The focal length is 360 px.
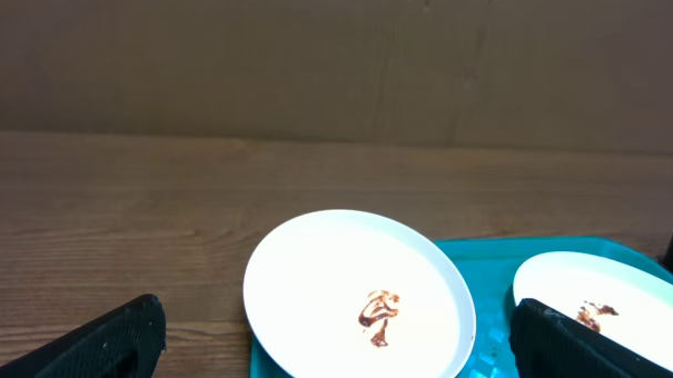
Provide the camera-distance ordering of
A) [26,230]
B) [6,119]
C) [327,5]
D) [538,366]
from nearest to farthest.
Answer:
1. [538,366]
2. [26,230]
3. [327,5]
4. [6,119]

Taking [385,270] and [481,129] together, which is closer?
[385,270]

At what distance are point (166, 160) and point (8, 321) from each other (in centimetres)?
27.9

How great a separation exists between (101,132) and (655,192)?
2.903 feet

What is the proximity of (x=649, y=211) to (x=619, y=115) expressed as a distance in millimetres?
236

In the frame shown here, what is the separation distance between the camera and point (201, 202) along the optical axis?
0.430 metres

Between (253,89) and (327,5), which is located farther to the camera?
(253,89)

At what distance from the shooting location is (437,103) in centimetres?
60.3

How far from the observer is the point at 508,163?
60.4 centimetres

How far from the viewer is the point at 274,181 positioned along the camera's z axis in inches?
19.14

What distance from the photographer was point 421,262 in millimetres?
335

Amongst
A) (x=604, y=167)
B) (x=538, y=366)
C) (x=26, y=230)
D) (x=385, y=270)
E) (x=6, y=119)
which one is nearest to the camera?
(x=538, y=366)

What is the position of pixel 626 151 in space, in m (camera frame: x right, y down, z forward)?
(0.569, -0.073, 0.697)

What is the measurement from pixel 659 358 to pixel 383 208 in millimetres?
284

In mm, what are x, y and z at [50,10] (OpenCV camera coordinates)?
(-387, -242, 485)

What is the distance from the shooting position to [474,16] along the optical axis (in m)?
0.535

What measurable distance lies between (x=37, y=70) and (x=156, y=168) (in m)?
0.241

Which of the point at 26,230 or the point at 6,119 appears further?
the point at 6,119

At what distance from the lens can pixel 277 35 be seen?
1.720ft

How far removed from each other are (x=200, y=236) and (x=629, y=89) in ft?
2.419

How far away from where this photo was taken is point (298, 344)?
0.861ft

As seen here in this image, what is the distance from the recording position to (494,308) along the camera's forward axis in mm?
320

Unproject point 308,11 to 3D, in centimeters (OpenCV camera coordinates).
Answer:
(-4.0, -25.2, 51.0)
